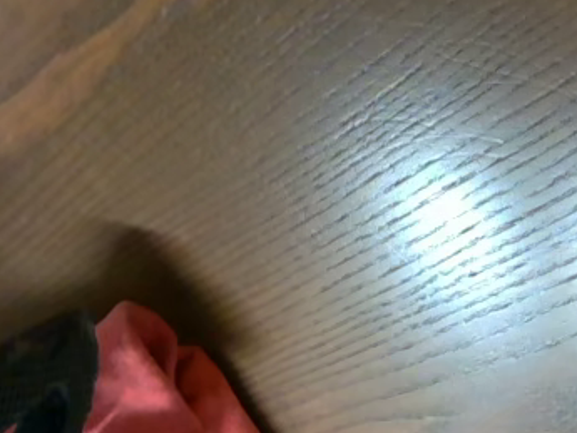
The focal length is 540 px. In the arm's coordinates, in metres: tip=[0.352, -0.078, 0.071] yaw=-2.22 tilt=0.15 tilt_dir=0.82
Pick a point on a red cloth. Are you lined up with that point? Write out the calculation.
Red cloth: pixel (166, 402)
Going straight down, the gripper lands at: (401, 157)
Offset right in the picture ~ -0.077 m
Offset up in the picture ~ -0.084 m
Picture right, in the arm's axes = (cos(yaw), sin(yaw)) = (cos(-2.22), sin(-2.22)) = (-0.605, -0.797)
Picture up, in the arm's axes = (-sin(yaw), cos(yaw)) = (0.797, -0.605)
Move = offset right * picture right + offset up * picture up = -0.077 * (-0.605, -0.797) + (-0.084) * (0.797, -0.605) = (-0.020, 0.112) m
Target = tip + move = (0.352, -0.078) + (-0.020, 0.112) = (0.332, 0.034) m
Distance to move = sqrt((-0.020)**2 + 0.112**2) = 0.114 m
Lined up (within 0.02 m)? 0.114 >= 0.02, so no
